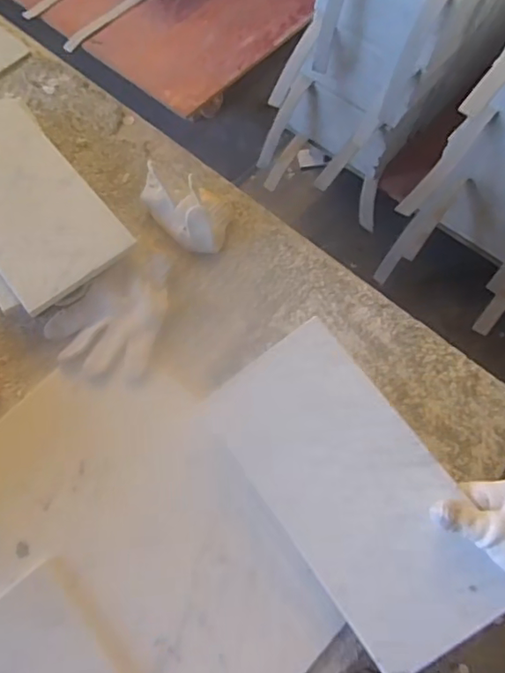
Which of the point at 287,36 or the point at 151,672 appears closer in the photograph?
the point at 151,672

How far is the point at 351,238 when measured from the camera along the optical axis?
155.3 cm

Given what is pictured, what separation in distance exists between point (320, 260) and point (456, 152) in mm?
761

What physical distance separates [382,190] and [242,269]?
0.934 metres

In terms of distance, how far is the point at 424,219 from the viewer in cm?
141.3

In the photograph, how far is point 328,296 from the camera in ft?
2.239

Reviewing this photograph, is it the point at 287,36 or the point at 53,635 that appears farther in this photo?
the point at 287,36

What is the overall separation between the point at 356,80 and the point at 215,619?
4.158ft

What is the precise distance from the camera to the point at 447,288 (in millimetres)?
1470

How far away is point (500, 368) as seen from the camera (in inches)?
60.32

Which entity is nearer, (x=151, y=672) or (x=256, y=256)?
(x=151, y=672)

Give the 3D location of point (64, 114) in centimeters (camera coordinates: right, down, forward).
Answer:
(-27.5, -32.1, 78.0)

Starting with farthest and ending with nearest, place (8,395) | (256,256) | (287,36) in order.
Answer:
(287,36), (256,256), (8,395)

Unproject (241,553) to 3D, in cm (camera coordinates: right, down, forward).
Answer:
(-1.3, 21.5, 54.1)

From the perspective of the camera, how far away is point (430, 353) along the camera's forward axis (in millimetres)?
663

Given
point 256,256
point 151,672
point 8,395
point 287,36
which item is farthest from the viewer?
point 287,36

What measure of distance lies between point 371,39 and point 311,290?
0.869 meters

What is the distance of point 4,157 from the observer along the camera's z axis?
68.5 cm

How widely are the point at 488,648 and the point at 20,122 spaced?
55.72 inches

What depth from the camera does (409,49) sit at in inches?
47.47

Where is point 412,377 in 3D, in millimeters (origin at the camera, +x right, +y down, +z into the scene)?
(179, 48, 648)

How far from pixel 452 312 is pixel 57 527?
1.210m

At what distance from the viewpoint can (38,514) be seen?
1.801 feet
